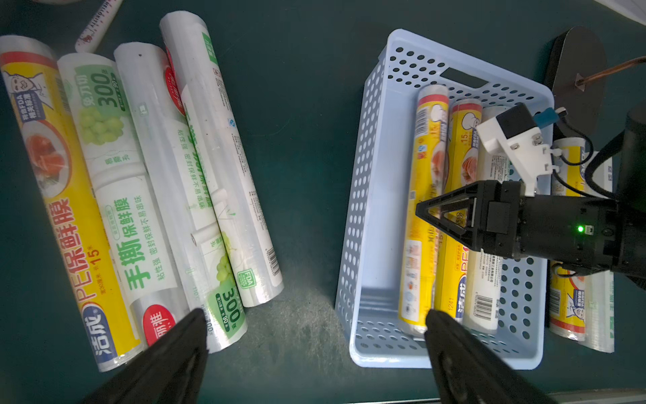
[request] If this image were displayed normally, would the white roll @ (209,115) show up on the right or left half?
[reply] Left
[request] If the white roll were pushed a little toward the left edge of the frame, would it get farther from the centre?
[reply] Yes
